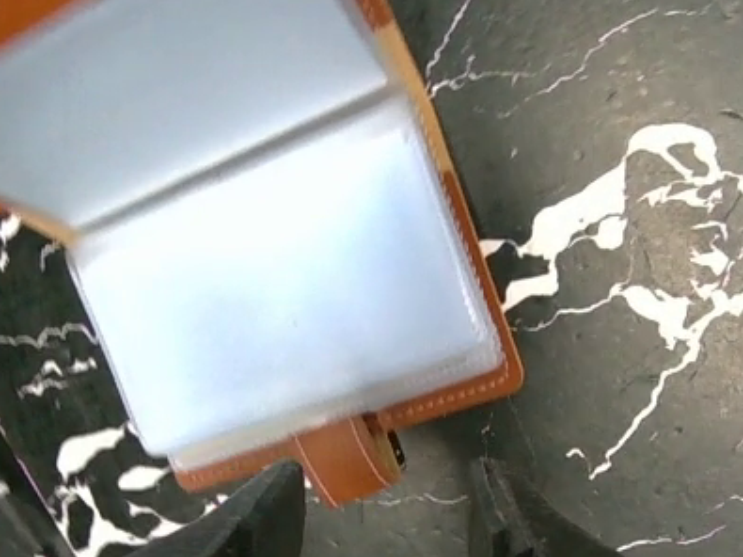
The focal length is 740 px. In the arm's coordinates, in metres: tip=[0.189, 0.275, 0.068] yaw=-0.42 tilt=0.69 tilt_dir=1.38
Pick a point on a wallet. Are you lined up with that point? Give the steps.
Wallet: pixel (194, 106)
Where the gripper would land if lowered vertically: (419, 418)
Offset right in the picture ≈ -0.042 m
Offset up in the picture ≈ 0.073 m
Picture right, in the arm's axes = (cos(yaw), sin(yaw)) = (cos(-0.42), sin(-0.42)) = (0.913, -0.408)
Picture up, in the arm's axes = (-sin(yaw), cos(yaw)) = (0.408, 0.913)
Move = offset right * picture right + offset up * picture up = -0.042 * (0.913, -0.408) + 0.073 * (0.408, 0.913) = (-0.009, 0.084) m
Target = tip + move = (0.189, 0.275) + (-0.009, 0.084) = (0.180, 0.359) m
Distance to move = sqrt((-0.009)^2 + 0.084^2) = 0.084 m
Lined up (within 0.02 m)? 0.084 >= 0.02, so no
